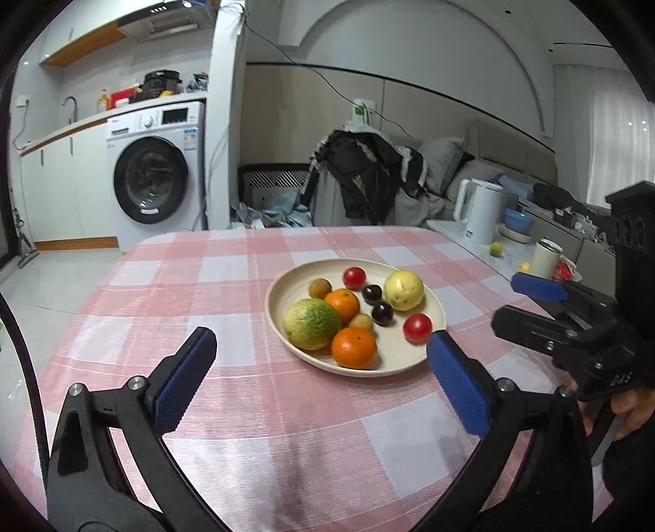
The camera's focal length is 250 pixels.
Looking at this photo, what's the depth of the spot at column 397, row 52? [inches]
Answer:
The spot at column 397, row 52 sits 55.8 in from the camera.
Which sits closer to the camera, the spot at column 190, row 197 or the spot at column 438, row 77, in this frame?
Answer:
When the spot at column 190, row 197 and the spot at column 438, row 77 are compared by distance to the camera, the closer is the spot at column 190, row 197.
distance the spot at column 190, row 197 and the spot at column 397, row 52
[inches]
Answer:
The actual distance between the spot at column 190, row 197 and the spot at column 397, row 52 is close to 71.9 in.
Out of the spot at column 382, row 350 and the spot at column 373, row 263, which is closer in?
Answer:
Between the spot at column 382, row 350 and the spot at column 373, row 263, the one that comes first in depth is the spot at column 382, row 350.
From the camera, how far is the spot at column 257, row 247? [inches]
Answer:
In this image, the depth of the spot at column 257, row 247 is roughly 16.7 in.
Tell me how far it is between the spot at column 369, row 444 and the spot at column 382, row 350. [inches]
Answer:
Going straight from the spot at column 369, row 444 to the spot at column 382, row 350 covers 4.0 in.
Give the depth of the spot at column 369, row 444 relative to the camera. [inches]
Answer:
Measured from the camera, the spot at column 369, row 444 is 5.6 in away.
